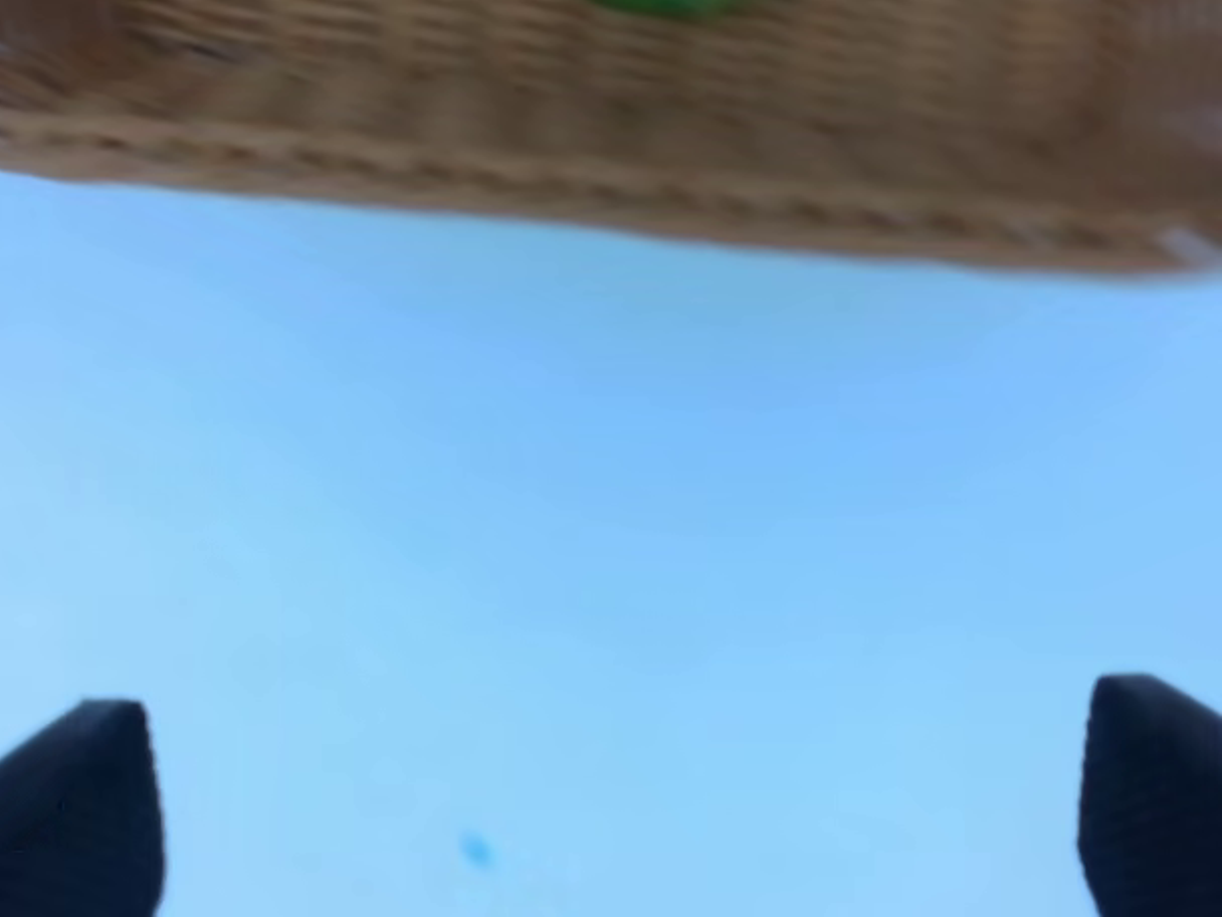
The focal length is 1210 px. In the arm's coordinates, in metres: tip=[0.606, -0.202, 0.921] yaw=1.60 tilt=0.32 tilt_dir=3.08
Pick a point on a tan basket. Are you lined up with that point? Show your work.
Tan basket: pixel (995, 107)
Where the gripper would land: (570, 508)
Error right in the image ≈ 0.102 m
Error up in the image ≈ 0.098 m
Image right, in the arm's axes = (cos(yaw), sin(yaw)) = (cos(1.60), sin(1.60)) = (-0.029, 1.000)
Image up, in the arm's axes = (-sin(yaw), cos(yaw)) = (-1.000, -0.029)
Move = error right × image right + error up × image up = 0.102 × (-0.029, 1.000) + 0.098 × (-1.000, -0.029) = (-0.101, 0.099) m
New position = tip + move = (0.606, -0.202) + (-0.101, 0.099) = (0.505, -0.103) m
Length of the move = √((-0.101)² + 0.099²) = 0.141 m
Lined up (within 0.02 m)? 0.141 ≥ 0.02, so no
